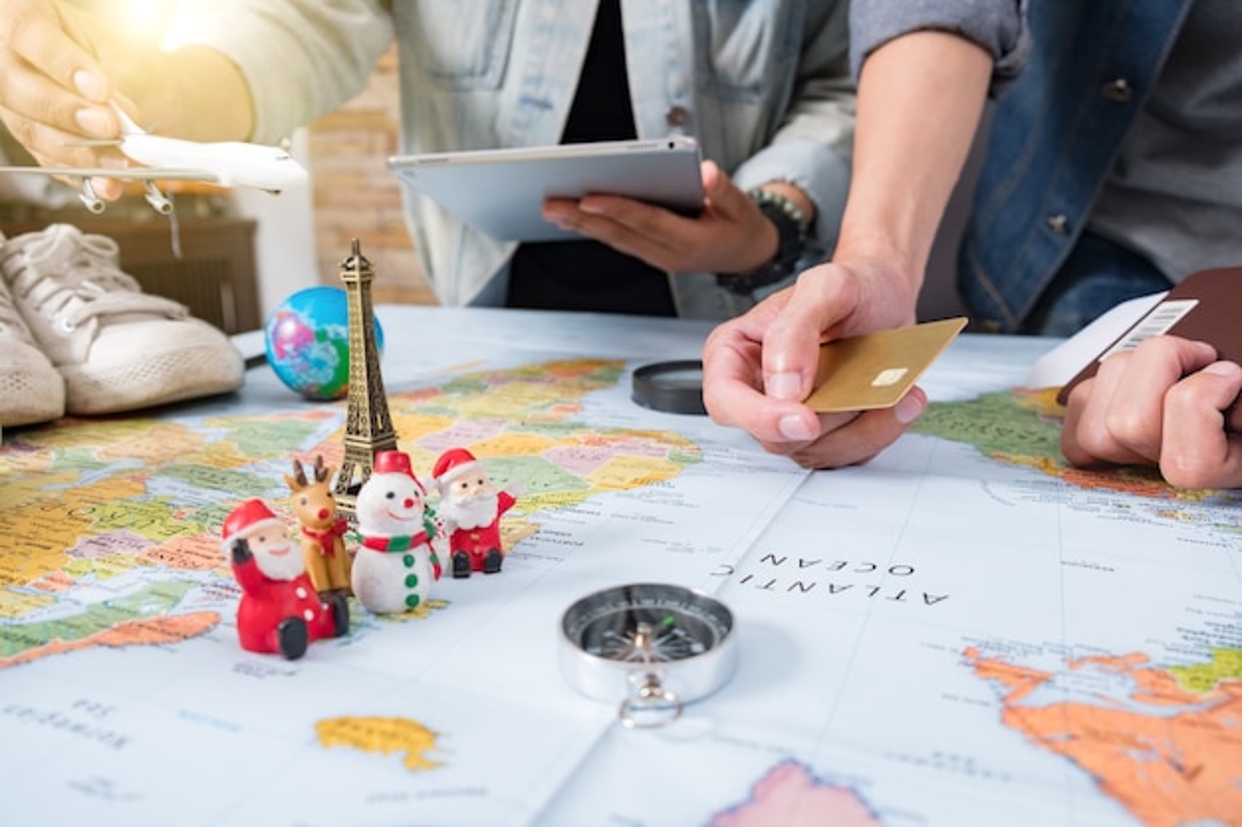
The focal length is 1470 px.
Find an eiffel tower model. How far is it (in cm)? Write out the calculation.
Position in the image: (362, 387)
Endpoints: (352, 516), (356, 238)
Apparent size = √((356 - 352)² + (516 - 238)²) = 278 px
Physical size ≈ 11.2 cm
Distance = focal length × physical size / apparent size = 1470 × 11.2 / 278 = 59.2 cm
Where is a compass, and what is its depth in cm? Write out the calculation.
Position in the image: (647, 649)
Endpoints: (562, 649), (735, 649)
Apparent size = 735 - 562 = 173 px
Physical size ≈ 5.7 cm
Distance = focal length × physical size / apparent size = 1470 × 5.7 / 173 = 48.4 cm
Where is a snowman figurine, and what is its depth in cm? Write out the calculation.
Position in the image: (393, 538)
Endpoints: (391, 451), (393, 613)
Apparent size = √((393 - 391)² + (613 - 451)²) = 162 px
Physical size ≈ 5.8 cm
Distance = focal length × physical size / apparent size = 1470 × 5.8 / 162 = 52.6 cm
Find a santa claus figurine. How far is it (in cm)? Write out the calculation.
Position in the image: (276, 586)
Endpoints: (239, 506), (304, 653)
Apparent size = √((304 - 239)² + (653 - 506)²) = 161 px
Physical size ≈ 5.4 cm
Distance = focal length × physical size / apparent size = 1470 × 5.4 / 161 = 49.3 cm
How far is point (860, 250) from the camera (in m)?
0.765
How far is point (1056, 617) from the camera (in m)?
0.517
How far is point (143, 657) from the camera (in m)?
0.494
